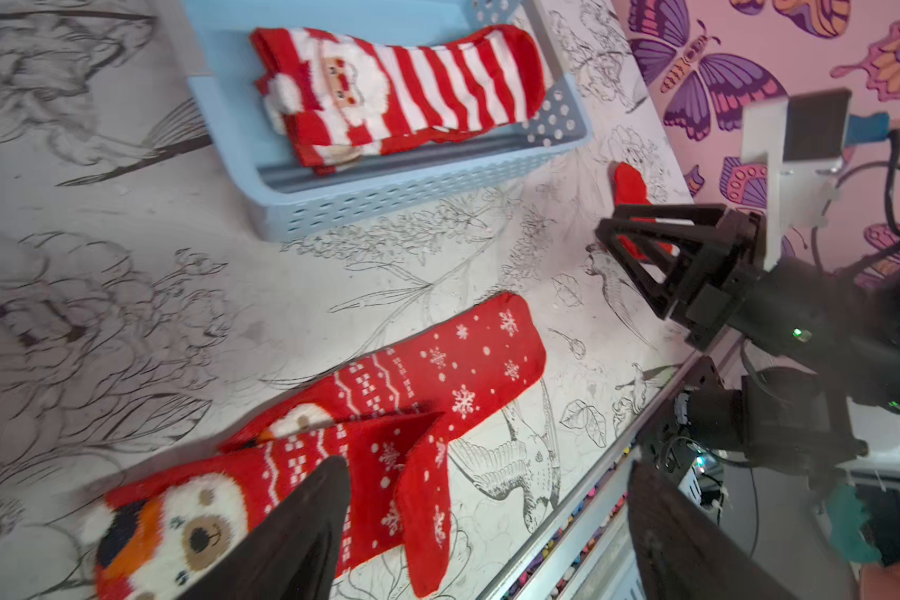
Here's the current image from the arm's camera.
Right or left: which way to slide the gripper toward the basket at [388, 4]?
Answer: Left.
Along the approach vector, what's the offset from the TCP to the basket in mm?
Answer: ~350 mm.
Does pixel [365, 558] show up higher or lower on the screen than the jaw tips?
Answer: Lower.
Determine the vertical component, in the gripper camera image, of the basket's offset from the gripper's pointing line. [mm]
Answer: Up by 152 mm.
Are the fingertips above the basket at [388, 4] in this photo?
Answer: No.
